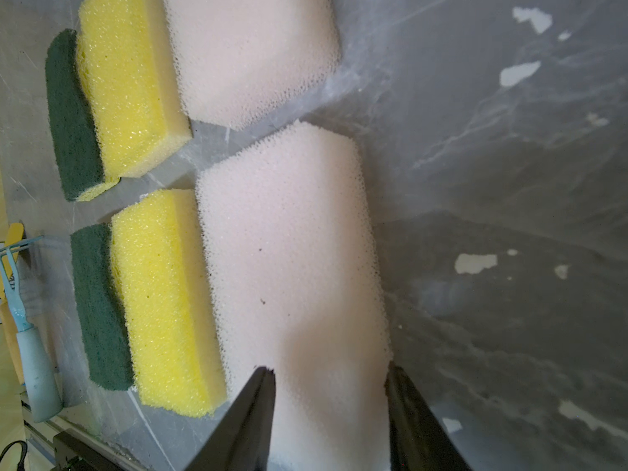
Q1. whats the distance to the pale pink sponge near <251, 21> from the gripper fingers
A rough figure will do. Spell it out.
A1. Twelve centimetres

